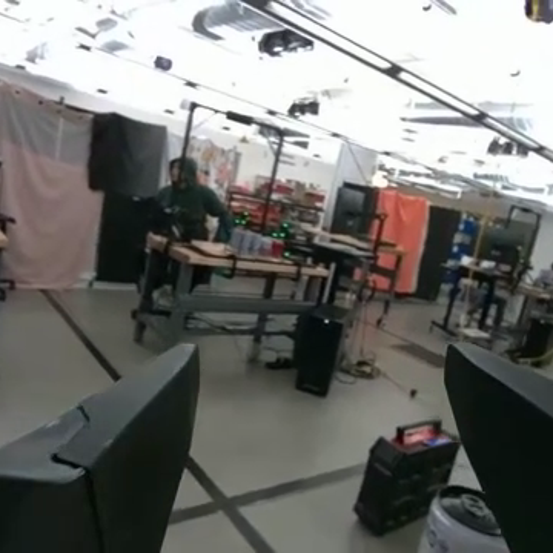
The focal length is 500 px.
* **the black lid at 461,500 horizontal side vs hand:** right
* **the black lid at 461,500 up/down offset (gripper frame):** down 21.0 cm
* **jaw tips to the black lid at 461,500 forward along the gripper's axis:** 18.0 cm
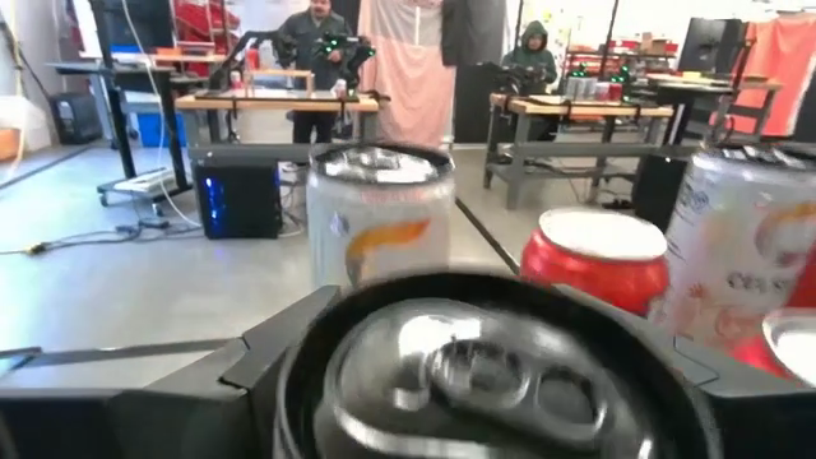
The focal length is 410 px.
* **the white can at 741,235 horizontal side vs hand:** right
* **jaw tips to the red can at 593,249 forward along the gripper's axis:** 6.1 cm
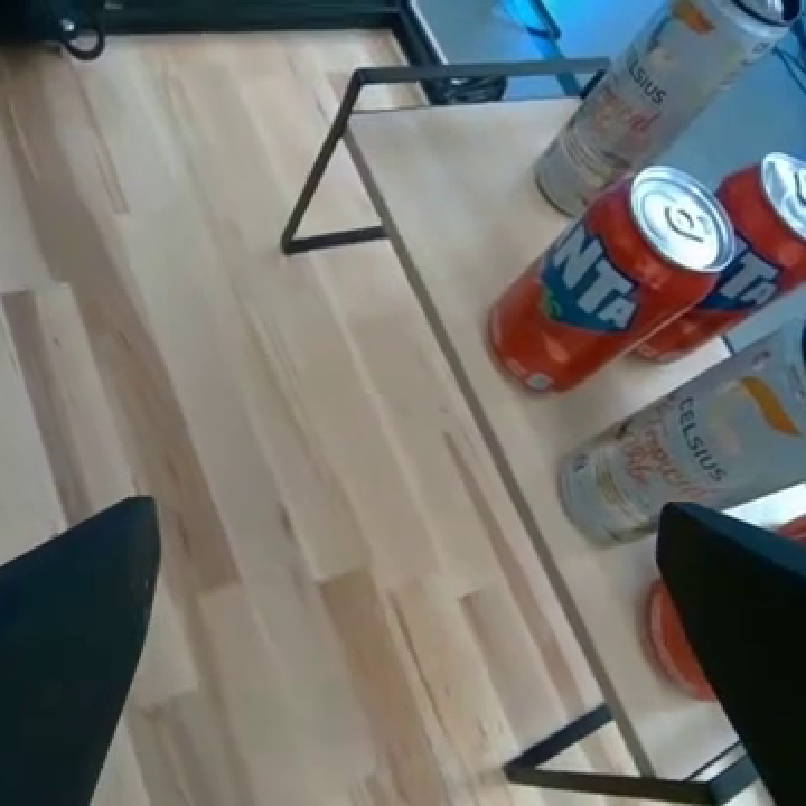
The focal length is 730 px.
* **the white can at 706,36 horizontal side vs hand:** right
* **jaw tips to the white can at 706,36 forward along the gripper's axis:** 29.0 cm
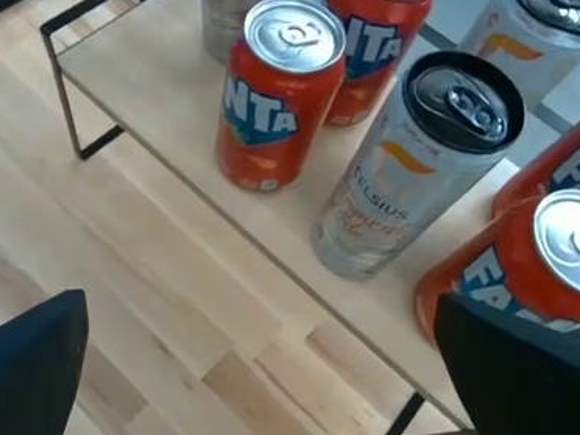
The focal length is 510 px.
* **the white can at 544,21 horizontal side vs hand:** right
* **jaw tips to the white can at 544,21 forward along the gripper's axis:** 16.7 cm
